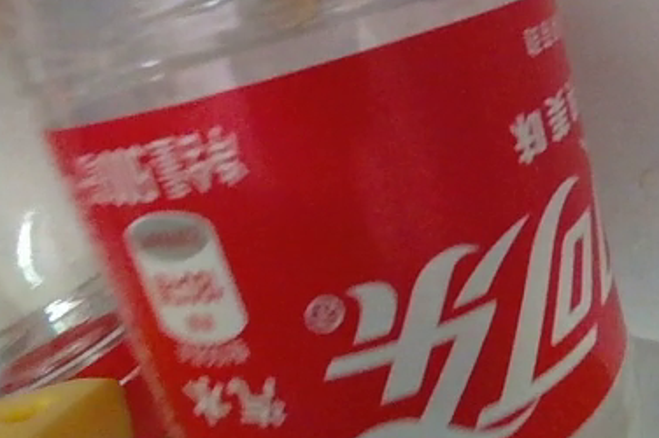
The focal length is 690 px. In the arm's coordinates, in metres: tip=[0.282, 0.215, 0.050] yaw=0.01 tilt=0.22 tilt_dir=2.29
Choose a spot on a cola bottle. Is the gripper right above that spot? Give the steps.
Cola bottle: pixel (391, 328)
Going straight down, the gripper lands at: (432, 416)
Gap right in the image ≈ -0.001 m
Gap up in the image ≈ 0.029 m
Image right, in the arm's axes = (cos(yaw), sin(yaw)) = (cos(0.01), sin(0.01)) = (1.000, 0.010)
Image up, in the arm's axes = (-sin(yaw), cos(yaw)) = (-0.010, 1.000)
Move = gap right × image right + gap up × image up = -0.001 × (1.000, 0.010) + 0.029 × (-0.010, 1.000) = (-0.001, 0.029) m
New position = tip + move = (0.282, 0.215) + (-0.001, 0.029) = (0.281, 0.244) m
Length of the move = √((-0.001)² + 0.029²) = 0.029 m
Lined up (within 0.02 m)? 0.029 ≥ 0.02, so no
